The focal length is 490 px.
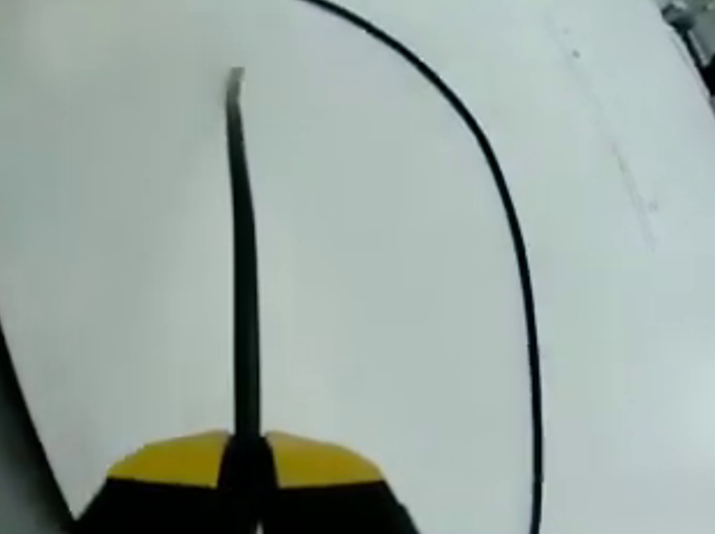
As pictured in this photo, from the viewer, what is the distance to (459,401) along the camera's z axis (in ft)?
0.989

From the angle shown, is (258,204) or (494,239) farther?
(494,239)

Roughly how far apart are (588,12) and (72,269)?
2.289 ft

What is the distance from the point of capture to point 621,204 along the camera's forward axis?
0.458 m

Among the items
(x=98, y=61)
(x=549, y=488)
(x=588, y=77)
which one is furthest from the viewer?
(x=588, y=77)

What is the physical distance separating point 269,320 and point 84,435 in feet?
0.369

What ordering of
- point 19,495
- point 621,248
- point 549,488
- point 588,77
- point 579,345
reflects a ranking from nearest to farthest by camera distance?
point 19,495 → point 549,488 → point 579,345 → point 621,248 → point 588,77

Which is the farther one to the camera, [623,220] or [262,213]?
[623,220]

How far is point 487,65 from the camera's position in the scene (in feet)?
1.315

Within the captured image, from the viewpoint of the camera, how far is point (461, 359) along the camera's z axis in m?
0.309

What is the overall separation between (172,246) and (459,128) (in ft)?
0.765

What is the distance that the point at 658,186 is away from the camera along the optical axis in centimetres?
52.4

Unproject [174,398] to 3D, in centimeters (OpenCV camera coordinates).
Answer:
(-8.7, 6.6, 22.1)

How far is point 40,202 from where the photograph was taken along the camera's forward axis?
0.207 m

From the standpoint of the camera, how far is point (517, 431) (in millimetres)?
321

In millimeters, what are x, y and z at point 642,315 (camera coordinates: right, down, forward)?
(292, 54, 435)

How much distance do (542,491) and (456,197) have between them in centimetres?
22.9

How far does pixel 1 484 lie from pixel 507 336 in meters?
0.319

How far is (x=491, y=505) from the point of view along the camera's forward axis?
0.298 meters

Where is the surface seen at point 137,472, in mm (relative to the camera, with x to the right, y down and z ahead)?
(-38, 39, 78)

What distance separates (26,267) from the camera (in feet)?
0.649

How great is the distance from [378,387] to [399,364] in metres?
0.019

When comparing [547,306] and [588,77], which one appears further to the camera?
[588,77]
